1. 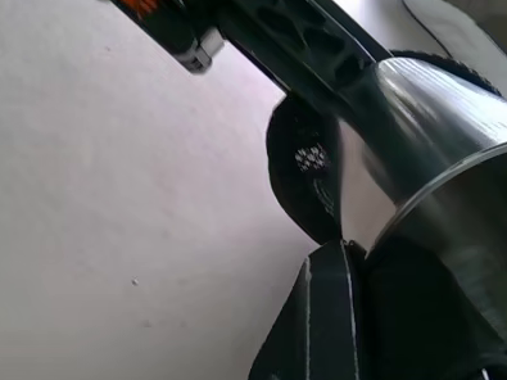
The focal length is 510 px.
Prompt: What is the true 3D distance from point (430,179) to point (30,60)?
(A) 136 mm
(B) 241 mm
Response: (B)

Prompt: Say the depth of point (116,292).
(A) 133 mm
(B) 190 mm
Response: (B)

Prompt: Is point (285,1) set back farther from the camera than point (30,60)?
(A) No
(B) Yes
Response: (A)

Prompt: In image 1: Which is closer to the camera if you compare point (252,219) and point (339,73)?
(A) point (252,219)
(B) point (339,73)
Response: (B)

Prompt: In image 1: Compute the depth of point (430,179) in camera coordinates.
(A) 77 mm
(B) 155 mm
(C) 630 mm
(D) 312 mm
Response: (A)

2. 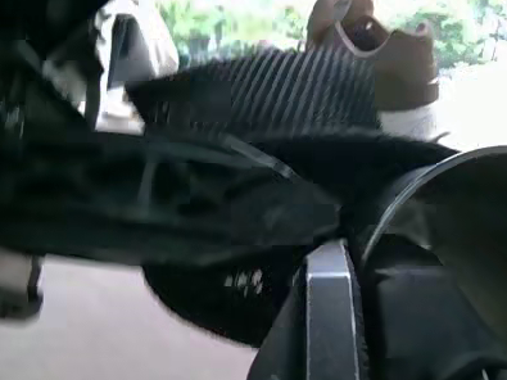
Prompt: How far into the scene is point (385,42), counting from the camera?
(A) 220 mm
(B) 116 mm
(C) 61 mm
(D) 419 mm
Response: (D)

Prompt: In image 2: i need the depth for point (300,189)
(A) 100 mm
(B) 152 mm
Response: (A)

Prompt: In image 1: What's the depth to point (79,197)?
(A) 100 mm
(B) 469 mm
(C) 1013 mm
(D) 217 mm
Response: (D)

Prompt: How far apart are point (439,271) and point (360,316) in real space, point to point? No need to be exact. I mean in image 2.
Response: 17 mm.

